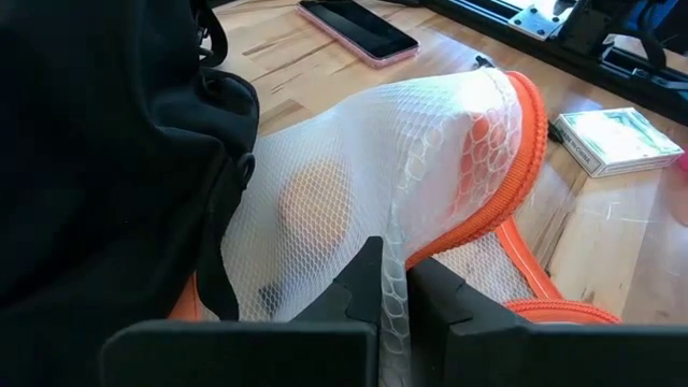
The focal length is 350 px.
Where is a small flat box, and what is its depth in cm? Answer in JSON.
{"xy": [613, 140], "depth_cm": 31.6}
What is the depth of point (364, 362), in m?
0.035
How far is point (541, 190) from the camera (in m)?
0.292
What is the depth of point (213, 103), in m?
0.225
